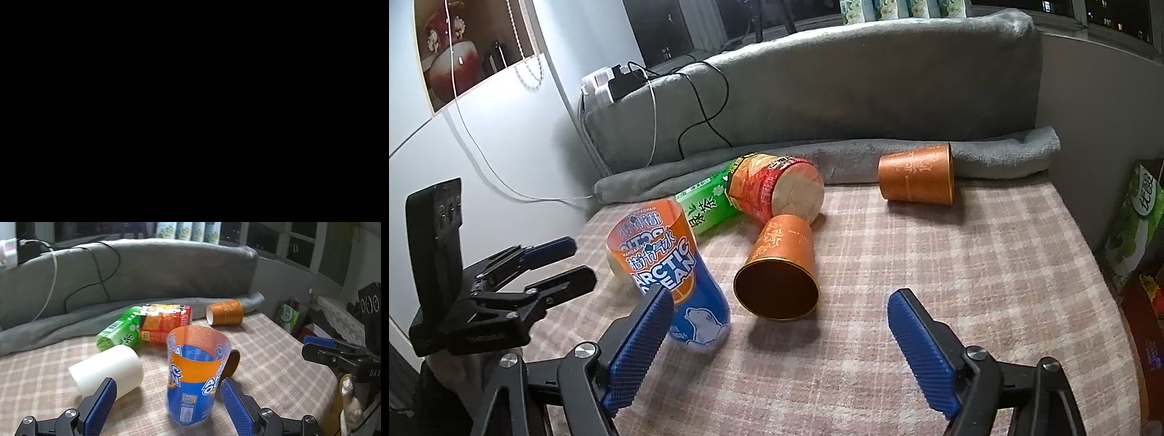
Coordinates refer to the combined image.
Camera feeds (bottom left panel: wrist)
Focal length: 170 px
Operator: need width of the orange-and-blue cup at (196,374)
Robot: Roughly 0.052 m
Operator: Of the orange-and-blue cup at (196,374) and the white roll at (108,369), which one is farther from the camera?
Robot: The white roll
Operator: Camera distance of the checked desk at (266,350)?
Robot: Roughly 0.345 m
